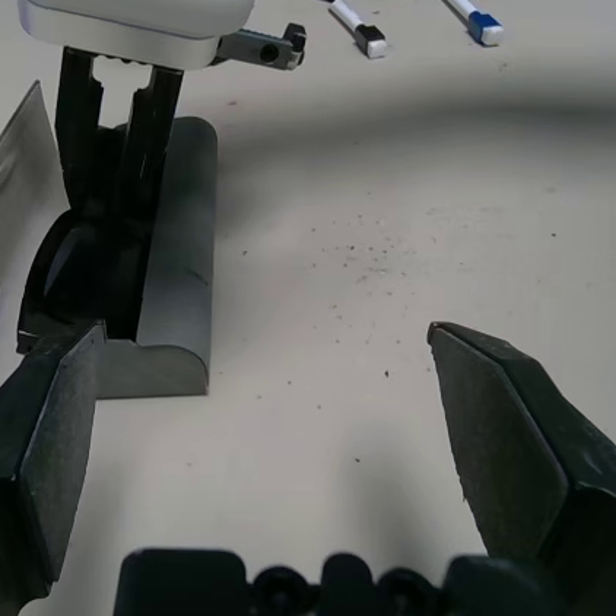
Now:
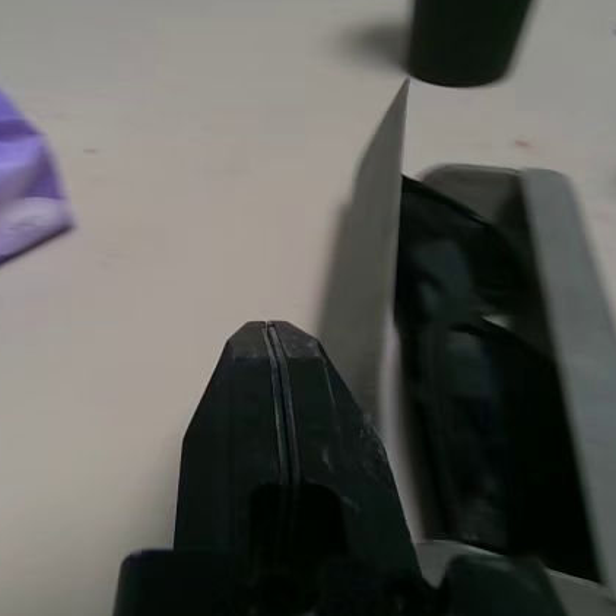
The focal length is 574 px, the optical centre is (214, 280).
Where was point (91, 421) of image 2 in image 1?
out of view
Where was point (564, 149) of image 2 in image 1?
[260, 102]
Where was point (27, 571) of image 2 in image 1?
out of view
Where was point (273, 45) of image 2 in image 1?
[56, 55]
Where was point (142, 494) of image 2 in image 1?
out of view
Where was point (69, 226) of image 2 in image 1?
out of view
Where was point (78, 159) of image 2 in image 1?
out of view
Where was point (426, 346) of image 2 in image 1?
[85, 239]
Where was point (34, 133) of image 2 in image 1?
out of view
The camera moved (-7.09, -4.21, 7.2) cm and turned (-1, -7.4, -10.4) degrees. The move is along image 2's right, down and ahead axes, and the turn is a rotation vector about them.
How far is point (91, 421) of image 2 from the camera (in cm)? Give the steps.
Match in image 1: out of view, so can't triangulate
Depth: about 17.1 cm
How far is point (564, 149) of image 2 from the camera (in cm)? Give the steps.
Match in image 1: (260, 102)
Lens distortion: small
With the camera's turn undone = (260, 102) rotated by (1, 7.4, 10.4) degrees = (369, 105)
Disparity in x = 369 - 564 = -195 px
Pixels from centre = 369 - 214 = 155 px
Depth = (focal length * move right - pixels from centre * move ahead) / disparity = (574 * (-7.09) - 155 * 7.2) / (-195) = (-4069.66 - 1116) / (-195) = -5185.66 / (-195) = 26.6 cm
